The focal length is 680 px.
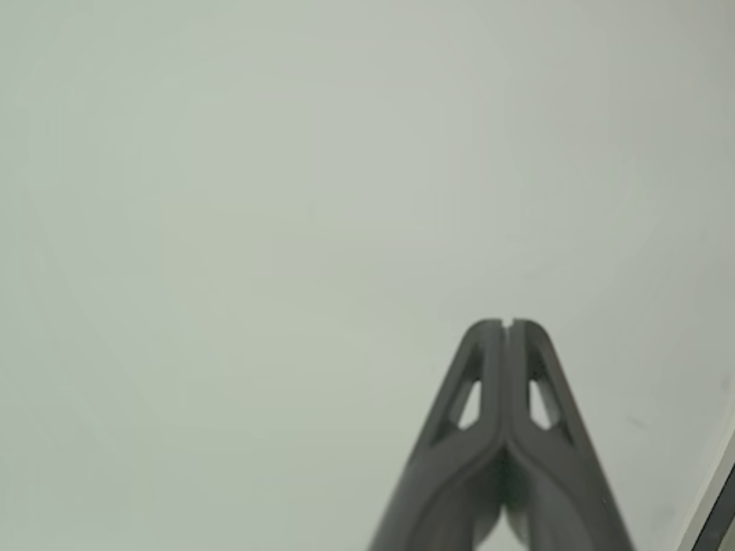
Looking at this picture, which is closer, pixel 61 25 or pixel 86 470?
pixel 61 25

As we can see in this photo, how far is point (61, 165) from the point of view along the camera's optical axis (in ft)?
2.331

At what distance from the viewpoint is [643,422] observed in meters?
0.810

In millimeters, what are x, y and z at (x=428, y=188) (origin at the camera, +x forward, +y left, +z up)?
(676, -59, 87)

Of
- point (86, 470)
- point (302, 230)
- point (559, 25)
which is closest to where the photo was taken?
point (559, 25)

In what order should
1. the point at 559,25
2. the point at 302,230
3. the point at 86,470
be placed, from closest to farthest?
the point at 559,25 < the point at 302,230 < the point at 86,470

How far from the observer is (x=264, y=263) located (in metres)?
0.744

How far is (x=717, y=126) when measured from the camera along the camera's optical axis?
603 mm

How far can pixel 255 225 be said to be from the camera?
721mm

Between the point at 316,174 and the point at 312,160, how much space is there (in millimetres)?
14

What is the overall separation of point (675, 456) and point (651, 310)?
0.249 meters

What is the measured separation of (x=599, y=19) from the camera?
0.572m

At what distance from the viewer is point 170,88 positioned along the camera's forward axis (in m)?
0.657

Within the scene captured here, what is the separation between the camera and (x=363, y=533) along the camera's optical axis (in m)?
0.964

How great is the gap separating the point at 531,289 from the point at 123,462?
56.3 cm

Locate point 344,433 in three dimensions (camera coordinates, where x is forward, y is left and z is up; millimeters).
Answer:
(863, 29, -197)

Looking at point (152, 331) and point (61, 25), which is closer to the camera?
point (61, 25)

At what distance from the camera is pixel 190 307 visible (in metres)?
0.785

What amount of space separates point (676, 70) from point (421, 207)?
0.276 meters

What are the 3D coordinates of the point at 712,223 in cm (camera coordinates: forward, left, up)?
(65.7, -35.6, 5.6)

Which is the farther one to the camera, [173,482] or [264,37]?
[173,482]

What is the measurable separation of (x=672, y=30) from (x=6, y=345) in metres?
0.770

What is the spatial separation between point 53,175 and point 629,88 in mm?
550
